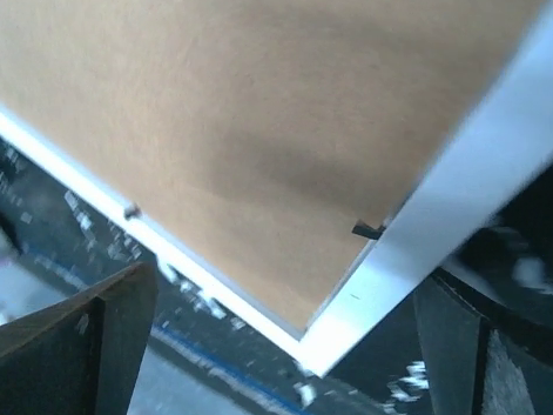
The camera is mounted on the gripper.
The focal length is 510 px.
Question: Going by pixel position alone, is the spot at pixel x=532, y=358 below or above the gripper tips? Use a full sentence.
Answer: The spot at pixel x=532, y=358 appears below the gripper tips in the 2D image.

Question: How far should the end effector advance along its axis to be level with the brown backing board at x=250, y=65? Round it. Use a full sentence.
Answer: In the gripper's forward direction, the gap from the tips to the brown backing board at x=250, y=65 measures 3 centimeters.

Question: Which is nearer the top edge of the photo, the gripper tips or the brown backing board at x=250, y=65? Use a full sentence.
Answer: The brown backing board at x=250, y=65 is closer to the top edge than the gripper tips.

